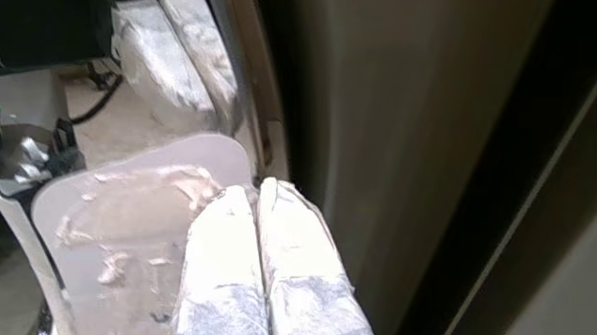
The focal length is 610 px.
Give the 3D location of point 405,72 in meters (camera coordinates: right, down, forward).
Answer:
(0.031, -0.029, 0.197)

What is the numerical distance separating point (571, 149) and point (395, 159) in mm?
56

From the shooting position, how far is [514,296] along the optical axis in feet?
0.860

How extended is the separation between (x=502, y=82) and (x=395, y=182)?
0.049 m

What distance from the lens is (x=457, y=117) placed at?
0.740 ft

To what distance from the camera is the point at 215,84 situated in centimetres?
16.2

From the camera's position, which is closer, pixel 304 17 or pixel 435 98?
pixel 304 17

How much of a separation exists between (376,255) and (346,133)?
0.080m

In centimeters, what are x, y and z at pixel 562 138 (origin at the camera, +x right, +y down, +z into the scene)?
(8.6, -0.9, 21.9)

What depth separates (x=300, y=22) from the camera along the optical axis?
167 millimetres

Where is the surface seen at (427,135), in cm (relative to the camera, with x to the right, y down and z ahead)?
(4.4, -1.1, 22.5)

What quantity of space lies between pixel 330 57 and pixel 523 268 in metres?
0.129

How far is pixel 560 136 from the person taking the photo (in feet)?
0.718

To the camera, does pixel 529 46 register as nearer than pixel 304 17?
No

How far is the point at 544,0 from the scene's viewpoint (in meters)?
0.201

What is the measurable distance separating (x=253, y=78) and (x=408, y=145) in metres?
0.078

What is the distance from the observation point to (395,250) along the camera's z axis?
0.270 metres

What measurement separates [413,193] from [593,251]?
6.5 centimetres

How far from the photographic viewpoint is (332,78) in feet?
0.606

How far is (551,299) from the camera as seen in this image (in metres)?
0.253
